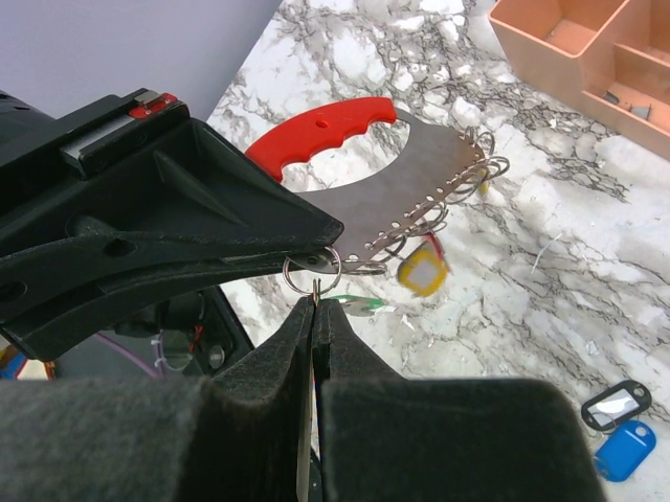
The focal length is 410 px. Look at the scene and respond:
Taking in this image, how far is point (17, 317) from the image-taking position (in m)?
0.14

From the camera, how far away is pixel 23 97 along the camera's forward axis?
1.843 feet

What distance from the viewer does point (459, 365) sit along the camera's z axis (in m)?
0.37

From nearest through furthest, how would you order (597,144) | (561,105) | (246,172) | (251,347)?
(246,172)
(597,144)
(561,105)
(251,347)

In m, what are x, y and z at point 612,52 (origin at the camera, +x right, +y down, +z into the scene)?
(0.197, -0.143, 0.290)

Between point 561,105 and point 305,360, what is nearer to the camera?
point 305,360

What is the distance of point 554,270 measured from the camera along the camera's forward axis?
0.34 meters

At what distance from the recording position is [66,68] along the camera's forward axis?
1.856 ft

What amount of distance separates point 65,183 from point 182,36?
1.898 feet

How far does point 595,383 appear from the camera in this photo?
1.008ft

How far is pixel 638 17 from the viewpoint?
27.6cm

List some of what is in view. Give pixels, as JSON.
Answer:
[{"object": "keyring", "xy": [421, 272]}]

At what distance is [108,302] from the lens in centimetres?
15.2

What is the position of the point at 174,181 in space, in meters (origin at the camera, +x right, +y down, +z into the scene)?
(-0.065, -0.029, 0.164)

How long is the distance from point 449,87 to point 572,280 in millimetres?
228

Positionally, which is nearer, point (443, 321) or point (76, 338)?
point (76, 338)

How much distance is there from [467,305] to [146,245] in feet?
0.99

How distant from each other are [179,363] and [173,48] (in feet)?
1.55
